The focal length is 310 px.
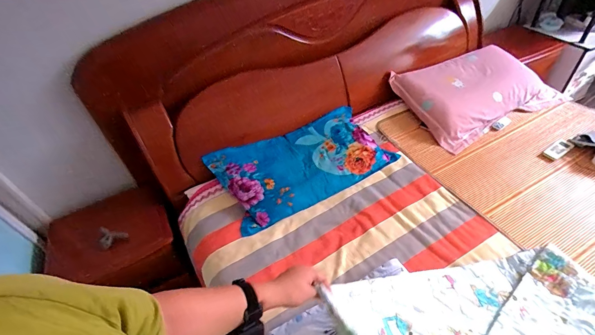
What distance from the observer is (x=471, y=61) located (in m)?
1.593

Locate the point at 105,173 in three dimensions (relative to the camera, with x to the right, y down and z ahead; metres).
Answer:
(-0.816, 0.027, 1.328)

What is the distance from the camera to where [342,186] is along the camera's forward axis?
1.263 metres

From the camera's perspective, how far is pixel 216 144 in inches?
63.08

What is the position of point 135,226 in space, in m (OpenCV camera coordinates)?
(-0.612, 0.222, 1.183)

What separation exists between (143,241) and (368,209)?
2.774 feet

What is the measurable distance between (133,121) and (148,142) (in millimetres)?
103

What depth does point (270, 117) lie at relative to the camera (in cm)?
159.4

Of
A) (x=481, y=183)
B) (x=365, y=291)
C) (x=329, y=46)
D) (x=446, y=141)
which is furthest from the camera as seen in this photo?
(x=329, y=46)

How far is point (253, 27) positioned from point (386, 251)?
999 mm

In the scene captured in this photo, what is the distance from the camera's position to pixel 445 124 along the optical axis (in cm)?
138.4

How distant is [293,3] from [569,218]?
4.162 ft

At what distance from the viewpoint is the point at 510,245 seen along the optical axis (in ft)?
3.256

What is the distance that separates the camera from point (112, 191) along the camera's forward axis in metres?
1.336

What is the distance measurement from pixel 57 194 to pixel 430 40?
6.526ft

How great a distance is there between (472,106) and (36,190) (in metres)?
1.916

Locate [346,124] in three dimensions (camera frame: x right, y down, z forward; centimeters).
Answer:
(22.3, -19.4, 141.7)

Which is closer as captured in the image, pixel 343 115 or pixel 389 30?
pixel 343 115

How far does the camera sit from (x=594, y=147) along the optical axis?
1.225 metres

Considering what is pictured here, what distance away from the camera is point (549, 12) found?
6.703 feet

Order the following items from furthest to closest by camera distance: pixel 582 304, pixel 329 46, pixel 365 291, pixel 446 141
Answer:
pixel 329 46 > pixel 446 141 > pixel 582 304 > pixel 365 291

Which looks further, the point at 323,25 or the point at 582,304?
the point at 323,25

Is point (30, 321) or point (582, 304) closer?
point (30, 321)
